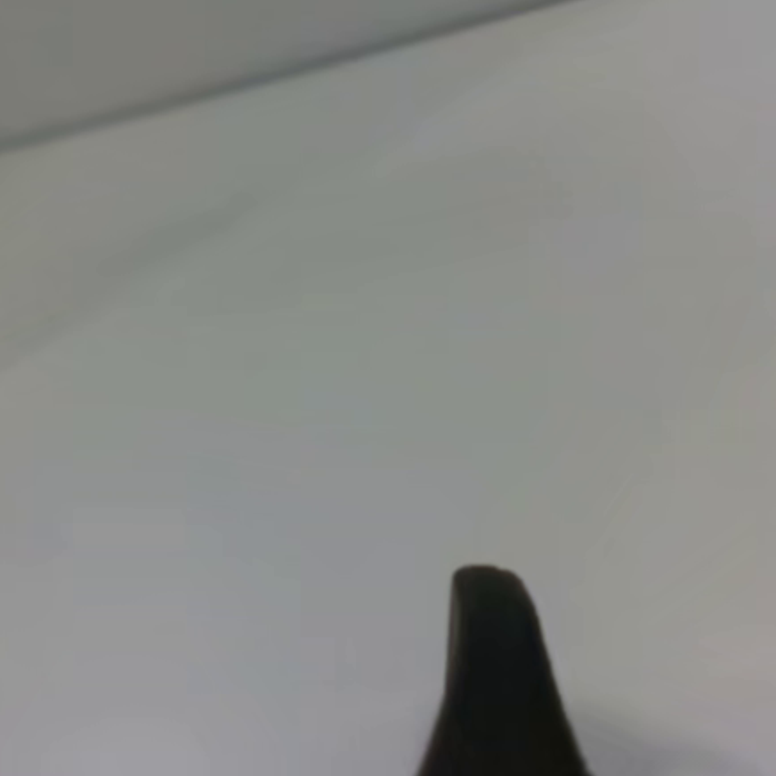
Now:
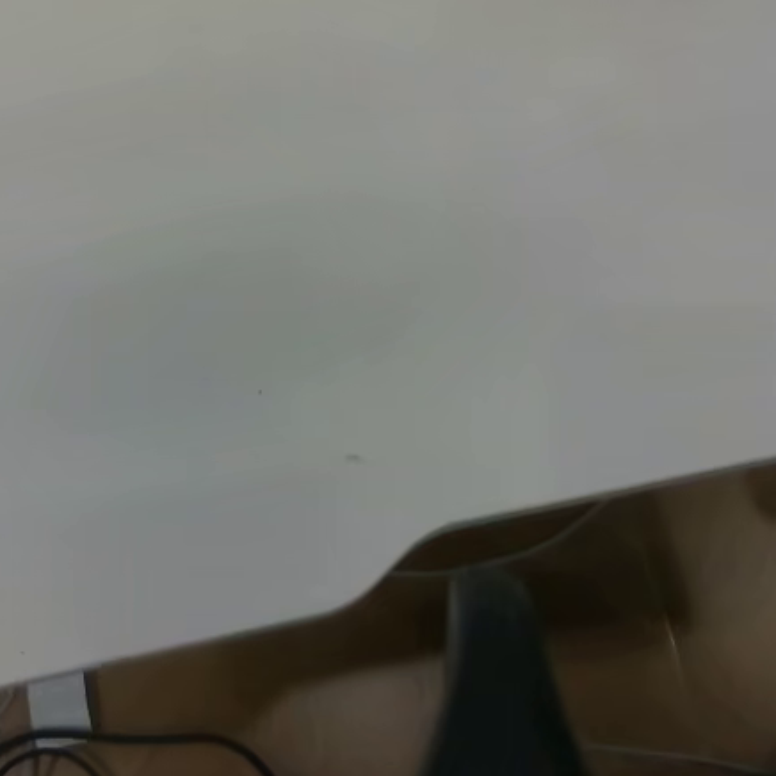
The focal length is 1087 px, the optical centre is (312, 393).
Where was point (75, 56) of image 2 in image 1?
[499, 524]
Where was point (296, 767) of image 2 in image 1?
out of view
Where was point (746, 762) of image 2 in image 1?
out of view
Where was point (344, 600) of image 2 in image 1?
out of view
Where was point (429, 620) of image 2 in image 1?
out of view
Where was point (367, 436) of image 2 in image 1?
out of view
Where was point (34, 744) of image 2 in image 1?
out of view
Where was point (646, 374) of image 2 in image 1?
out of view
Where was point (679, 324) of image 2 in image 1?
out of view
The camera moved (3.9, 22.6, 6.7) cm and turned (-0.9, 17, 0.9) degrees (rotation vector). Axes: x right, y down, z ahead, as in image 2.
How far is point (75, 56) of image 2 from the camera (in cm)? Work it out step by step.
Same point in image 1: (499, 524)
Lens distortion: small
Corrected for the turn = (499, 524) rotated by (0.9, -17, -0.9) degrees = (176, 505)
Parallax in y = 505 - 56 = 449 px
Pixels from centre = 505 - 393 = 112 px
Depth = (focal length * move down - pixels from centre * move ahead) / parallax = (1087 * 22.6 - 112 * 6.7) / 449 = (24566.2 - 750.4) / 449 = 23815.8 / 449 = 53.0 cm
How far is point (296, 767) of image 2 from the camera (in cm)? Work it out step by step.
Same point in image 1: out of view, so can't triangulate
Depth ~ 126.4 cm
